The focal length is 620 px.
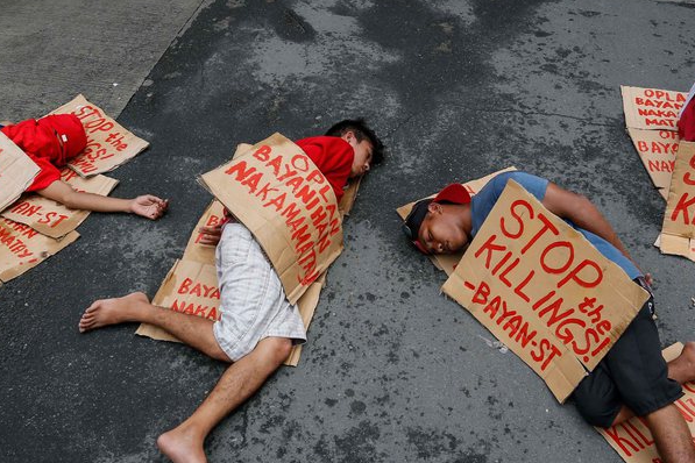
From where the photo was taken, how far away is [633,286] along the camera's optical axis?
6.02 ft

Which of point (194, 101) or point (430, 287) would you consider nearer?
point (430, 287)

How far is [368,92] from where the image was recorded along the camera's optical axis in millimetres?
3304

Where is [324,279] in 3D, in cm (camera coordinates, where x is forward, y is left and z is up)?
(240, 9, -19)

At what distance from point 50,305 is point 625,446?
2.06 meters

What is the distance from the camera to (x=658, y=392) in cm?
183

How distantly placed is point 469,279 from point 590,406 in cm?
61

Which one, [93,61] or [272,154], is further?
[93,61]

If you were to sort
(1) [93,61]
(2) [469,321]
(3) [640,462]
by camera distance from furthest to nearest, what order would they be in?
(1) [93,61], (2) [469,321], (3) [640,462]

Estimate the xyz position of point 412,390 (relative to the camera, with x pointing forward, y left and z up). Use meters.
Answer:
(2.05, -0.22, -0.54)

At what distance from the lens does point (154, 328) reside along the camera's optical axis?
2.18 m

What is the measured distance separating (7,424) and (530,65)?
9.93 ft

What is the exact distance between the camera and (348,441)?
191 cm

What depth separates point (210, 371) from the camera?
81.8 inches

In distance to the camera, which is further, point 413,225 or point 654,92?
point 654,92

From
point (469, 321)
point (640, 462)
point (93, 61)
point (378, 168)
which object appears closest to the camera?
point (640, 462)

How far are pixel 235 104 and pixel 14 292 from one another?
56.8 inches

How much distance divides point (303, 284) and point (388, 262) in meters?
0.40

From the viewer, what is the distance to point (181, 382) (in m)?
2.05

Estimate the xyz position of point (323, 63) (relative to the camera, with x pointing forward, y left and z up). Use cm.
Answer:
(348, 14, 91)

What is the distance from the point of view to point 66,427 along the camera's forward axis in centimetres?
191

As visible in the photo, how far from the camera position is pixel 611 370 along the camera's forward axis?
191 centimetres

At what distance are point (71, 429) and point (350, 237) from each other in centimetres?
129
